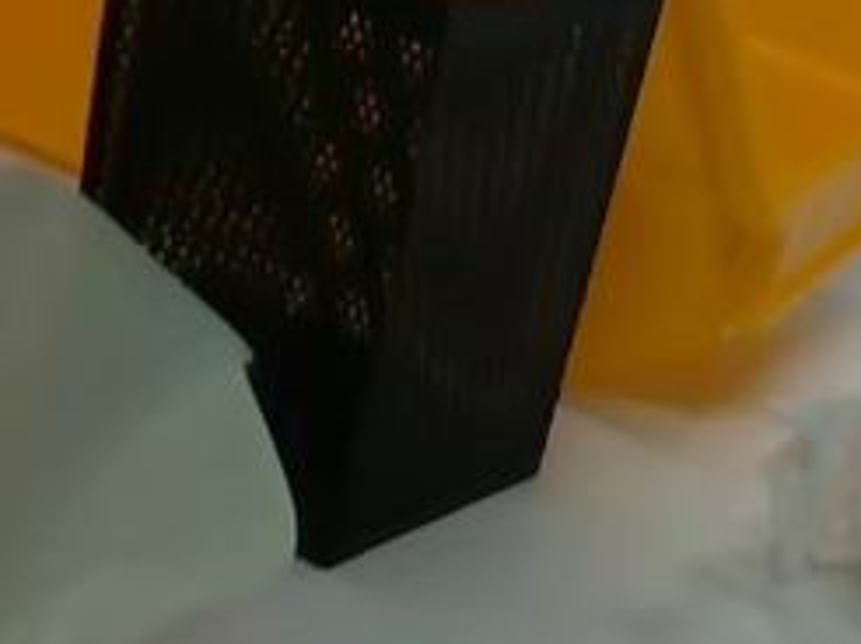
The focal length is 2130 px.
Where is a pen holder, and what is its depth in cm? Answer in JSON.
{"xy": [369, 71], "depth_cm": 35.5}
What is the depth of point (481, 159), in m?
0.37
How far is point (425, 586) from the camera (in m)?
0.41
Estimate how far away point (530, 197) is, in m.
0.39
